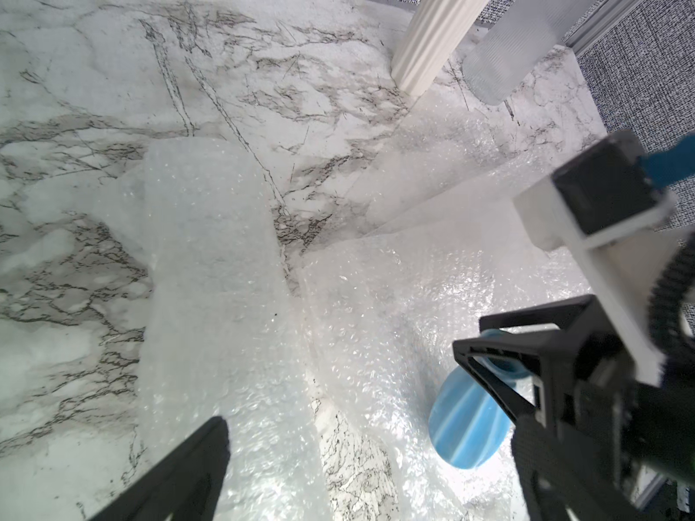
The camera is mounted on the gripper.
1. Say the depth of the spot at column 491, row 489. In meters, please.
0.281 m.
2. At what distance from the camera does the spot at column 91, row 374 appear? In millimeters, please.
206 mm.
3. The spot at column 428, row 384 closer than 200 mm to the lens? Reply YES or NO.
NO.
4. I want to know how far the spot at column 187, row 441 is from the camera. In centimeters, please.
8.1 cm.
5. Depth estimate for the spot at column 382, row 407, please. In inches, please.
10.4 in.
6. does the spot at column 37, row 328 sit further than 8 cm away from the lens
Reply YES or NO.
YES.
